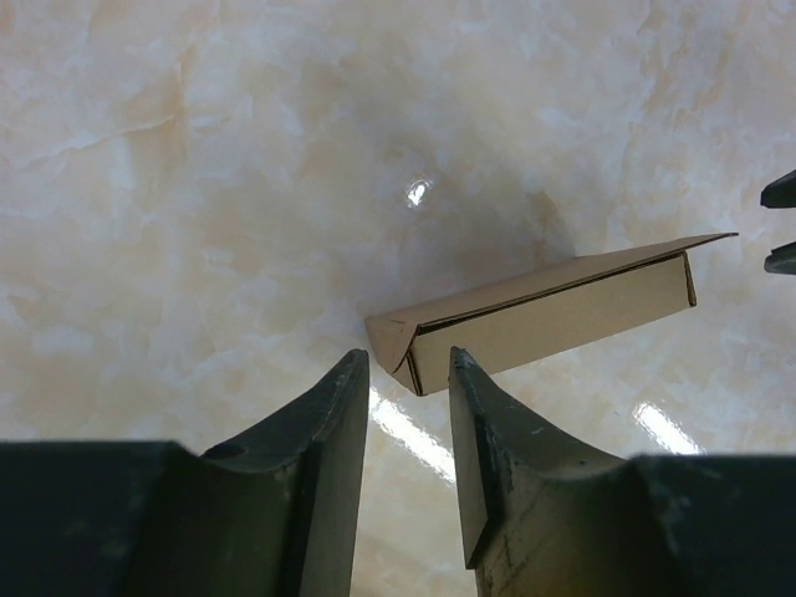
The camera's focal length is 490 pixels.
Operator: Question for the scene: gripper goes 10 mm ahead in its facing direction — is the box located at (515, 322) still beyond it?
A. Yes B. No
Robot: A.
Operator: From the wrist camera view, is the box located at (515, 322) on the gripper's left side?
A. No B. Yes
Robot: A.
